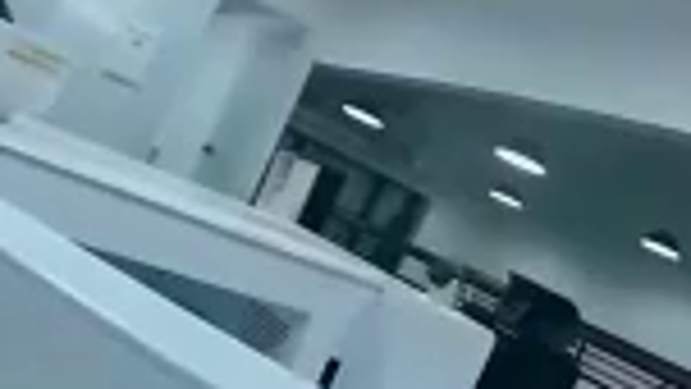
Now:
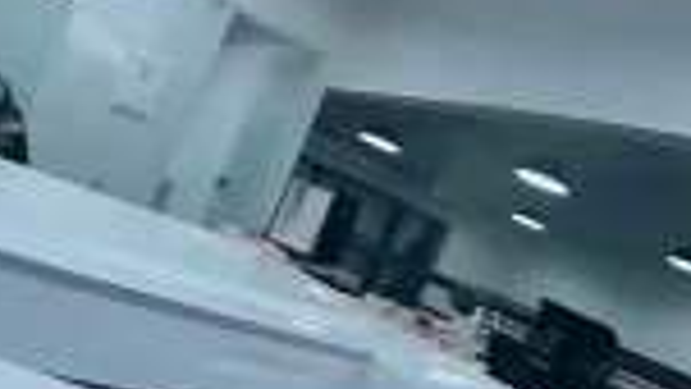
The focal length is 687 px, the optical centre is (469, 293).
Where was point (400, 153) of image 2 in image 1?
[384, 128]
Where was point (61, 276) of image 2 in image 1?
[237, 239]
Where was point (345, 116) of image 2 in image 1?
[331, 90]
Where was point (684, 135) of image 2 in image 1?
[655, 126]
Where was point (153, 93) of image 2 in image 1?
[143, 60]
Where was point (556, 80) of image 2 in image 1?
[537, 67]
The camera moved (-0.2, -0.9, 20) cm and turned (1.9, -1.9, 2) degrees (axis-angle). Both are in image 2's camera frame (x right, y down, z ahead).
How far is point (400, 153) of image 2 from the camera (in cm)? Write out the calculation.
Same point in image 1: (384, 128)
Lens distortion: small
Without the rotation = (384, 128) rotated by (-1.9, 1.9, -2) degrees = (402, 155)
Disparity in x = 402 − 400 = 2 px, too small to triangulate
Estimated depth ≈ 546.8 cm
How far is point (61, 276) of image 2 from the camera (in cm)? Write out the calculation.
Same point in image 1: (237, 239)
Lens distortion: too large to triangulate
Estimated depth ≈ 18.0 cm
